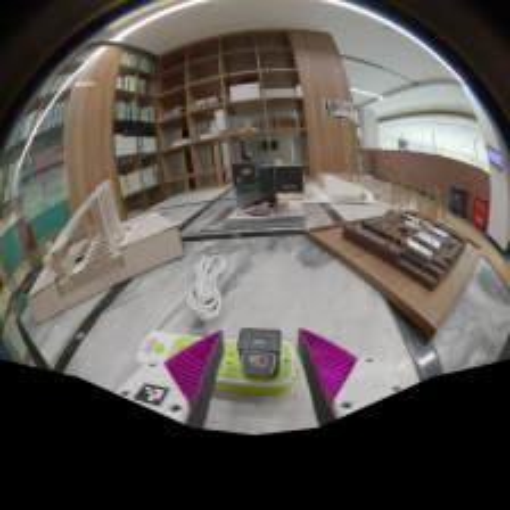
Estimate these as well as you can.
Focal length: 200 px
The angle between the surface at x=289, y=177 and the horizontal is 87°.
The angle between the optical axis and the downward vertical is 62°.
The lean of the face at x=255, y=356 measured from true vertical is 14°.
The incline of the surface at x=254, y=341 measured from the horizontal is 9°.
